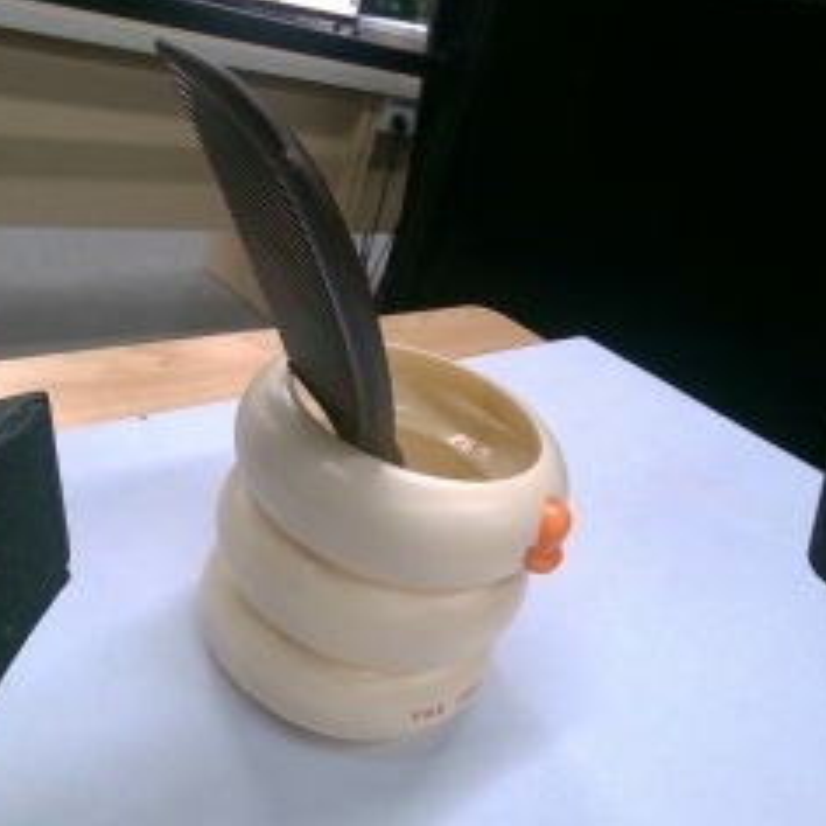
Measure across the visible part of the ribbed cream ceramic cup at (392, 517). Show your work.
True size ~ 12.5 cm
Edge pixels: (346, 735), (427, 355)
Apparent size = sqrt((427 - 346)**2 + (735 - 355)**2) = 389 px
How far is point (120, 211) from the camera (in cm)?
156.4
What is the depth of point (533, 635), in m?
0.30
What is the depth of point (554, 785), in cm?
24.4
